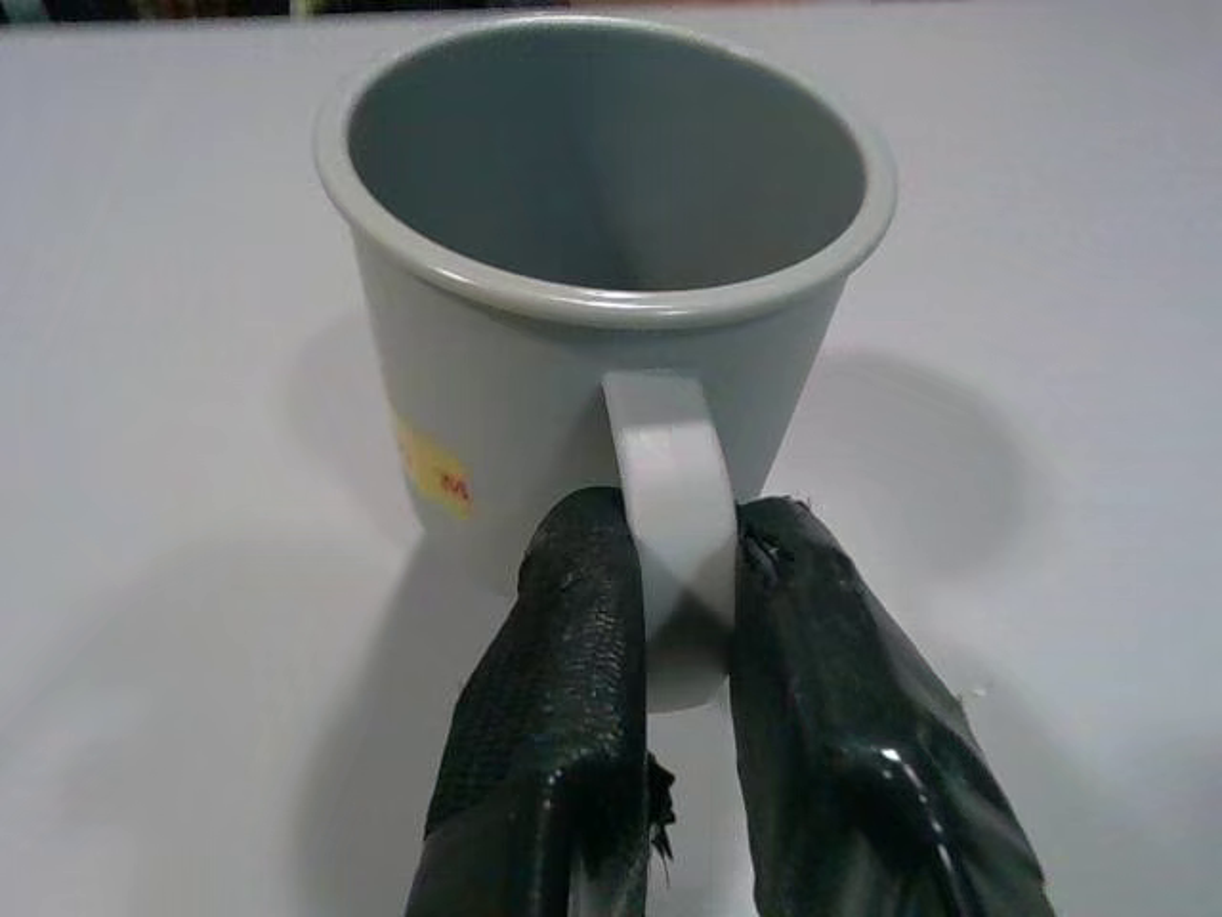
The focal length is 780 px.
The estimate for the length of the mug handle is 3.8cm.
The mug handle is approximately 1.0cm in width.
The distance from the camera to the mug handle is 8.2cm.
